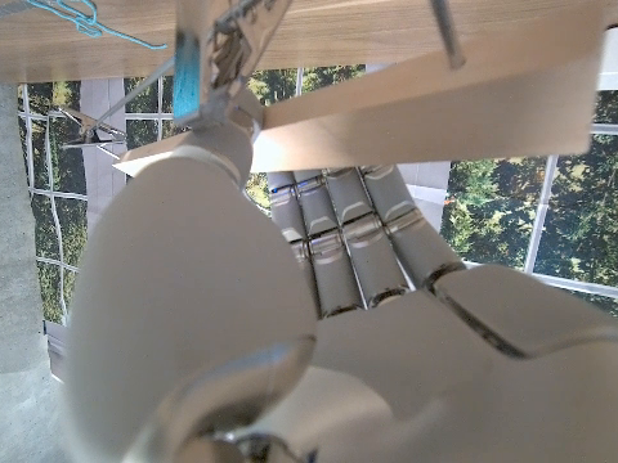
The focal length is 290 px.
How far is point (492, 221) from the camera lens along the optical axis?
18.16 inches

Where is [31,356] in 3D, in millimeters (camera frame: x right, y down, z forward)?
(-980, 408, 940)

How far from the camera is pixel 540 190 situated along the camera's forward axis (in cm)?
44.1

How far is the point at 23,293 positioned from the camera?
0.895m

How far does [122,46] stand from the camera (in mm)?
486

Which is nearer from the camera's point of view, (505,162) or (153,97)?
(505,162)

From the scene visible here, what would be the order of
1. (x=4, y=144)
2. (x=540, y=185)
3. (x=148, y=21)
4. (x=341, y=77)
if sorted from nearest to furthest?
1. (x=148, y=21)
2. (x=540, y=185)
3. (x=341, y=77)
4. (x=4, y=144)

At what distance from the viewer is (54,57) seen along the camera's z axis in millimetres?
553

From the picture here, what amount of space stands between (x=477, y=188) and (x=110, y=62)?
715 mm

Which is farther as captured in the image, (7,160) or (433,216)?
(7,160)

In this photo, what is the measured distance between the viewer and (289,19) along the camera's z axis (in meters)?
0.369

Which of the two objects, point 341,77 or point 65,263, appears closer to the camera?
point 341,77

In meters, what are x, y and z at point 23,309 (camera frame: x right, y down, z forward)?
(-0.963, 0.242, 0.900)

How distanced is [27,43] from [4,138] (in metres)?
0.508

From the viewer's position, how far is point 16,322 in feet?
2.903

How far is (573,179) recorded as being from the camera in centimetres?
42.9

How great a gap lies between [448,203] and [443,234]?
0.152ft

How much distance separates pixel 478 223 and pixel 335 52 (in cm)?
33.1

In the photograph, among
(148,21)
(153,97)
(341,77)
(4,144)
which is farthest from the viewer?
(4,144)

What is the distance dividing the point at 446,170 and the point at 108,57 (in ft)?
2.111

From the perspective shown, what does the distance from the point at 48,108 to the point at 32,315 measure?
65.0 cm

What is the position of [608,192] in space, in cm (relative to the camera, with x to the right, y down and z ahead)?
(40.6, -4.8, 41.9)

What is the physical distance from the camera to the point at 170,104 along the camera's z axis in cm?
62.7
